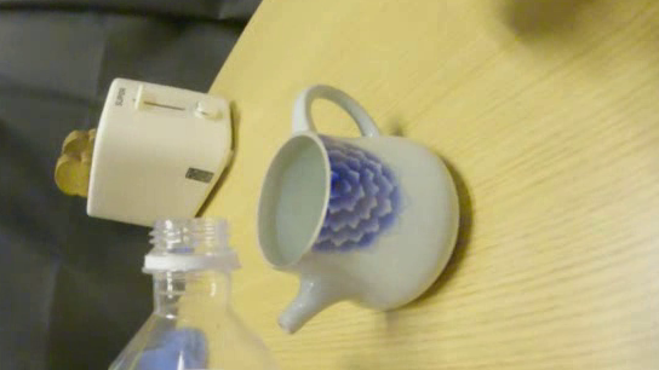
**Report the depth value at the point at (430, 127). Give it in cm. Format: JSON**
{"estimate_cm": 19.4}

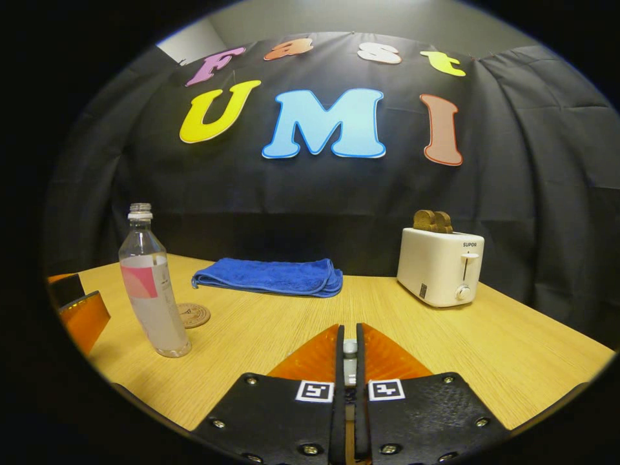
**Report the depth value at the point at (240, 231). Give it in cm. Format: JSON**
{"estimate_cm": 63.1}

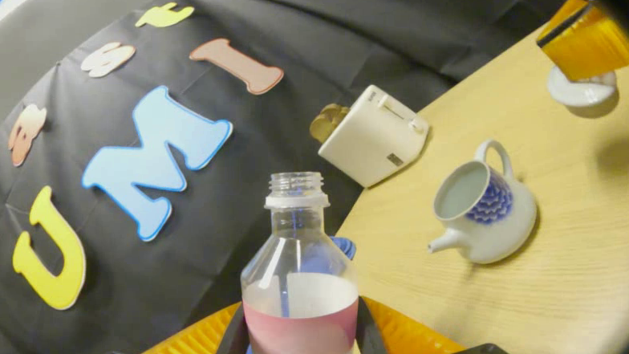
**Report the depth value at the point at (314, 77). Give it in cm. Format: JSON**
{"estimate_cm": 72.6}

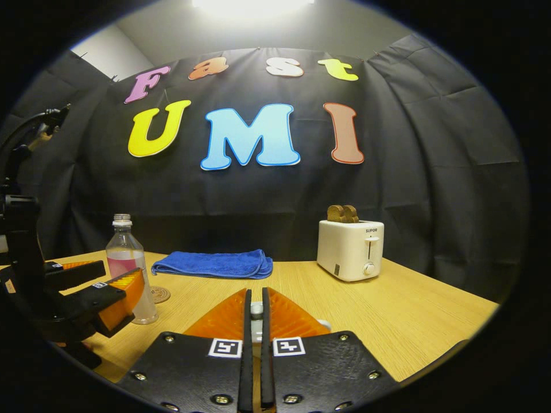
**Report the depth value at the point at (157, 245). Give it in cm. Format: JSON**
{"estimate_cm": 62.5}

